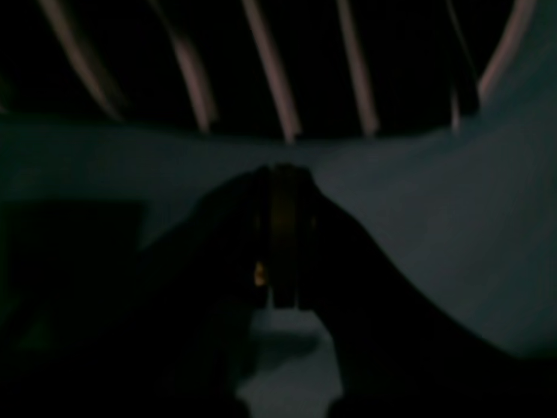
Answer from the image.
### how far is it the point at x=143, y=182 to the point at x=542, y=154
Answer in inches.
6.3

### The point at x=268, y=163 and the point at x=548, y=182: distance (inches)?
4.9

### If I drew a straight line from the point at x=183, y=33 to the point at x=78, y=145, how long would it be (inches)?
2.0

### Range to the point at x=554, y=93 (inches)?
4.7

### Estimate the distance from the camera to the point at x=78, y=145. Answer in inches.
4.3

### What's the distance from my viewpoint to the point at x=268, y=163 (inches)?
4.7

